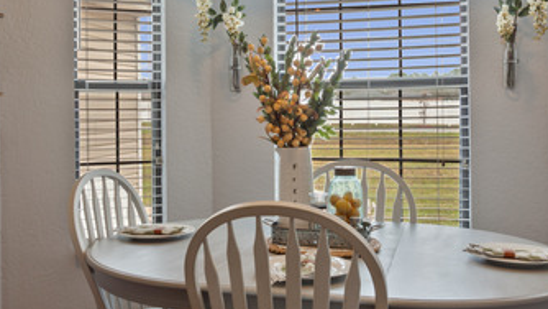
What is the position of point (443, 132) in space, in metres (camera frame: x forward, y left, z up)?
(3.34, -0.82, 0.11)

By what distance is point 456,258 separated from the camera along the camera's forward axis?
2.12 m

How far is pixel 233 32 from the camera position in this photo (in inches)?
131

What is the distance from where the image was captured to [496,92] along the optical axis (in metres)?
3.21

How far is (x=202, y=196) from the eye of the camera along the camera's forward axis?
355cm

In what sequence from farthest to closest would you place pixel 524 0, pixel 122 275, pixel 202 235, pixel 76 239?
1. pixel 524 0
2. pixel 76 239
3. pixel 122 275
4. pixel 202 235

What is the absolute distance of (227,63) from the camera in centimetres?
348

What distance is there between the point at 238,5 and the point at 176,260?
5.43 ft

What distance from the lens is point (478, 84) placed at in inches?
127

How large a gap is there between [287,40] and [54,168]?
1305 mm

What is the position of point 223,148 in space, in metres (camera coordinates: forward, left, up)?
(3.55, 0.26, 0.03)

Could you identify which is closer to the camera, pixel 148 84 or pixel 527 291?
pixel 527 291

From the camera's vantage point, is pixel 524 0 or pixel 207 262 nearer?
pixel 207 262

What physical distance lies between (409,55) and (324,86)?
1.07m

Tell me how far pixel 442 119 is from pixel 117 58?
1.62 m

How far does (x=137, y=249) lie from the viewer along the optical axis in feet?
7.48

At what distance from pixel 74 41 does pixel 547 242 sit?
2.37 meters

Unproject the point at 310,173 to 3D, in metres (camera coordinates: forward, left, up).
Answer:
(2.37, -0.13, -0.06)

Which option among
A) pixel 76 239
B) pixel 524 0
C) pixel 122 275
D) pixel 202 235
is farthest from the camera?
pixel 524 0

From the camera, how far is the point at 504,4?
122 inches

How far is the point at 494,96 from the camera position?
321 cm

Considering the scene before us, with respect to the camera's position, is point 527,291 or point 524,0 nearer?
point 527,291

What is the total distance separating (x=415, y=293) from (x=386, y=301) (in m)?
0.18
